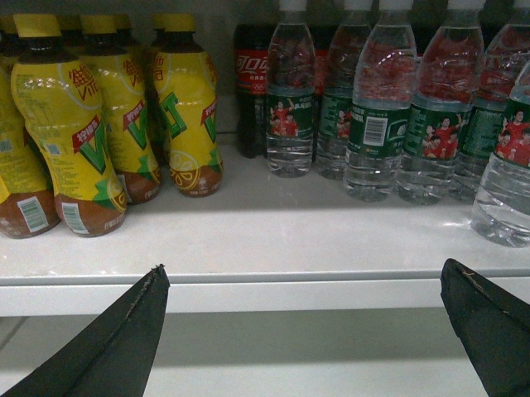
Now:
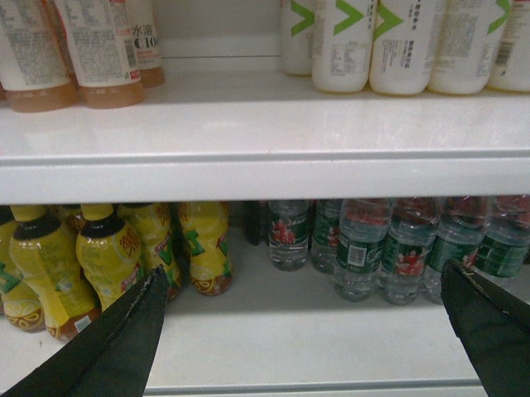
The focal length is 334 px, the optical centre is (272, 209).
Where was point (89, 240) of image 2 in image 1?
[25, 65]
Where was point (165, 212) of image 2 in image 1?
[136, 70]
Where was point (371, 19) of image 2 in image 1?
out of view
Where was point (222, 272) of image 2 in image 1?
[208, 162]
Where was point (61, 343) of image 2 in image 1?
[4, 236]
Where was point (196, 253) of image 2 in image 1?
[176, 132]
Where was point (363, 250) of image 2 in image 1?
[384, 121]
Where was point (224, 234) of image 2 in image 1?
[210, 107]
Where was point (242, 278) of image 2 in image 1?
[234, 183]
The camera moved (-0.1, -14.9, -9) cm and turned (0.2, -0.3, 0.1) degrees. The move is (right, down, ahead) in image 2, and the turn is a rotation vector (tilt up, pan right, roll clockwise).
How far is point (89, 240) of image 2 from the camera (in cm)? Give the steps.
Same point in image 1: (25, 65)
Lens distortion: small
Corrected for the turn = (25, 65) rotated by (-0.2, 0.3, -0.1) degrees = (28, 67)
Shift in y = 67 - 240 = -173 px
Pixels from centre = 67 - 209 = -142 px
Depth = (focal length × move down - pixels from centre × move ahead) / shift = (334 × (-14.9) - (-142) × (-9)) / (-173) = (-4976.6 - 1278) / (-173) = -6254.6 / (-173) = 36.2 cm
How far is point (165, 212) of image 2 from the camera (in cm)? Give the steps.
Same point in image 1: (136, 70)
Lens distortion: small
Corrected for the turn = (136, 70) rotated by (-0.2, 0.3, -0.1) degrees = (138, 72)
Shift in y = 72 - 212 = -140 px
Pixels from centre = 72 - 209 = -137 px
Depth = (focal length × move down - pixels from centre × move ahead) / shift = (334 × (-14.9) - (-137) × (-9)) / (-140) = (-4976.6 - 1233) / (-140) = -6209.6 / (-140) = 44.4 cm
